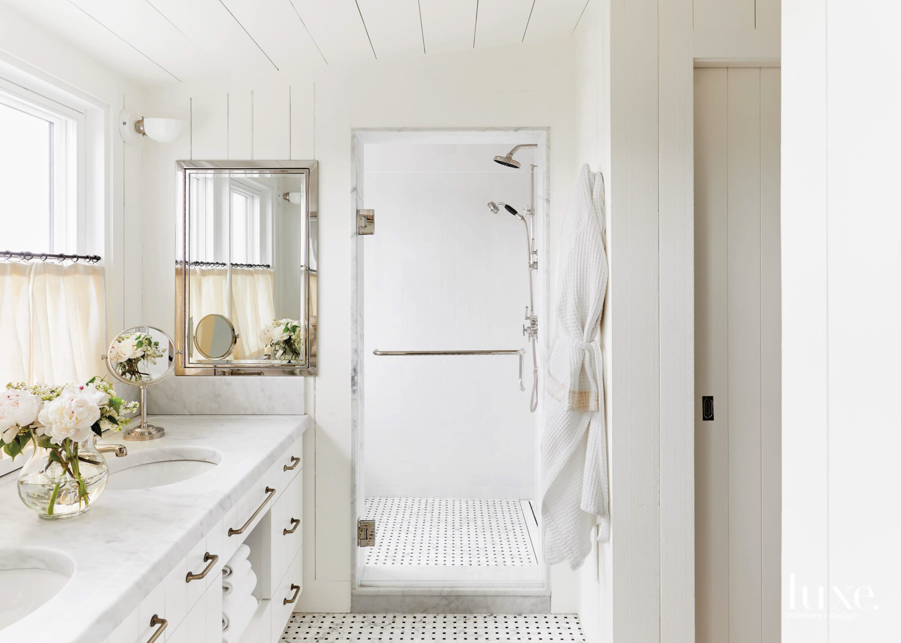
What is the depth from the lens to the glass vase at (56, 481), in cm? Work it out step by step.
Edge pixels: (18, 477), (107, 476)
True size across the line of sight ≈ 19.7 cm
Size in pixels = sqrt((107 - 18)^2 + (477 - 476)^2) = 89 px
Focal length ≈ 570 px
Depth = focal length * true size / size in pixels = 570 * 19.7 / 89 = 126.2 cm
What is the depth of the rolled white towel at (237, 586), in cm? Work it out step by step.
Edge pixels: (237, 568), (237, 602)
True size across the line of sight ≈ 9.3 cm
Size in pixels = 602 - 568 = 34 px
Depth = focal length * true size / size in pixels = 570 * 9.3 / 34 = 155.9 cm
